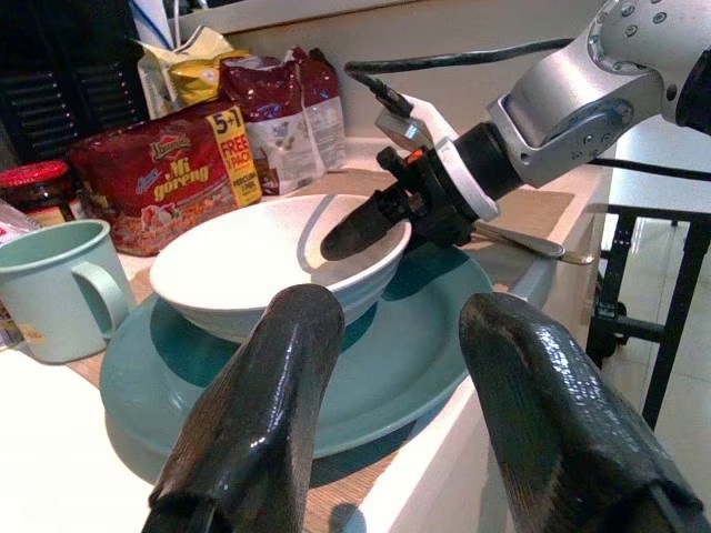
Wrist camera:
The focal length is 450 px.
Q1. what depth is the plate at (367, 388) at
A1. 23.7 cm

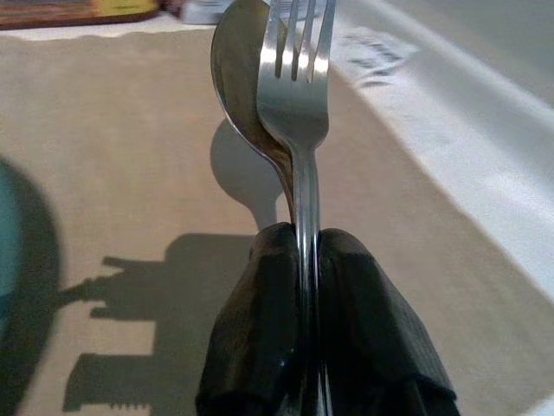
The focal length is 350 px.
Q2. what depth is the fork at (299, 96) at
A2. 12.3 cm

